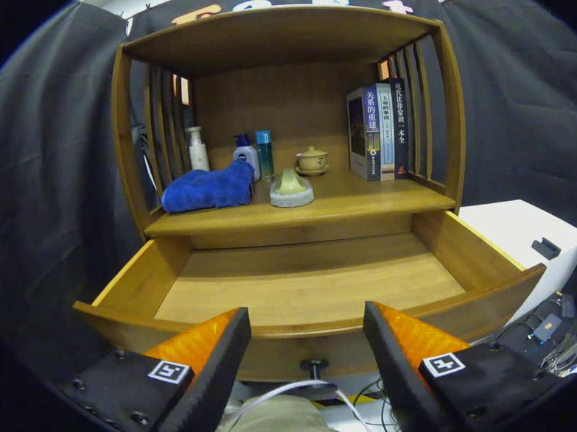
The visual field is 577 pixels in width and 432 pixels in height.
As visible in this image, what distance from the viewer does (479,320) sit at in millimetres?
174

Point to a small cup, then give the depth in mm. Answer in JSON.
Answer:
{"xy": [312, 159], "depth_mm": 596}

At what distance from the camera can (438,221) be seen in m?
0.377

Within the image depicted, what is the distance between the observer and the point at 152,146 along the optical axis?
407 mm

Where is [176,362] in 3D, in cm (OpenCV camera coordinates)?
(-5.0, 7.2, 7.7)

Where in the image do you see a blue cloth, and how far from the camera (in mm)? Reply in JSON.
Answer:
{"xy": [208, 188], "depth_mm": 420}

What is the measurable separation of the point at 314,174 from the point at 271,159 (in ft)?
0.401

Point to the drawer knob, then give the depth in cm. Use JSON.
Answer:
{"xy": [315, 366], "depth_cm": 18.7}

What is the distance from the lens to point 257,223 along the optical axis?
1.193 ft

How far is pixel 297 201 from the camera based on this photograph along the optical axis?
15.95 inches

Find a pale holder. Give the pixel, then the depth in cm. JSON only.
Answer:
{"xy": [291, 190], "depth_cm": 40.7}

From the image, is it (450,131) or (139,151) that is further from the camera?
(139,151)

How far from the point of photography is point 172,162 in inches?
19.76

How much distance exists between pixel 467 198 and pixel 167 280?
124.0 cm

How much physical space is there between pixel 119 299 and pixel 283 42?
2.040 ft

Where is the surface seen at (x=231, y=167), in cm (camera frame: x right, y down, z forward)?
(-12.9, -12.4, 51.9)

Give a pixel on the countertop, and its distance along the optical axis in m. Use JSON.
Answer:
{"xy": [373, 202], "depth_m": 0.392}

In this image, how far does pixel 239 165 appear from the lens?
19.70 inches

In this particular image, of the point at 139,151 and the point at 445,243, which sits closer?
the point at 445,243

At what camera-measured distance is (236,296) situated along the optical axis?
37.7 centimetres

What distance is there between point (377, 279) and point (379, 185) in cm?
22.8

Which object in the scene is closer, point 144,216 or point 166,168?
point 144,216
